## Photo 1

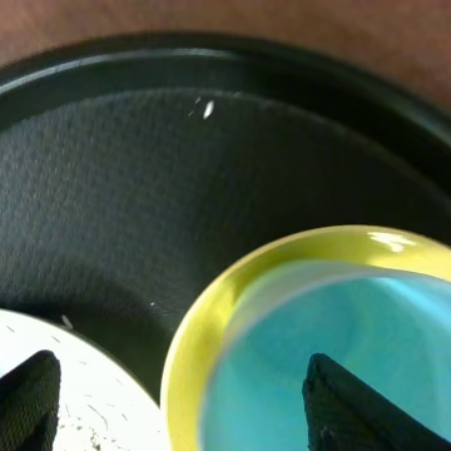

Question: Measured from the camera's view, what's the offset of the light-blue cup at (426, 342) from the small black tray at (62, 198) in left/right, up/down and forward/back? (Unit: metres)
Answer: 0.141 m to the right, then 0.054 m down, then 0.031 m back

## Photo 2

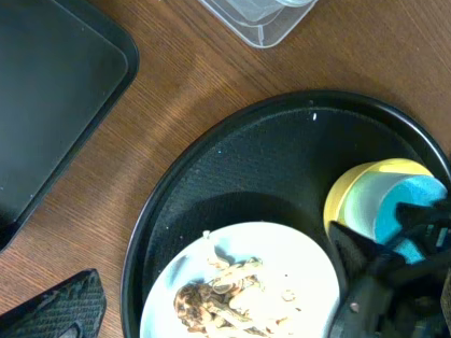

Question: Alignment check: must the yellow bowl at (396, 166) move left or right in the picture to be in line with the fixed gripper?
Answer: left

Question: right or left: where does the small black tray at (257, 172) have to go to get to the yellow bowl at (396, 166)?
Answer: right

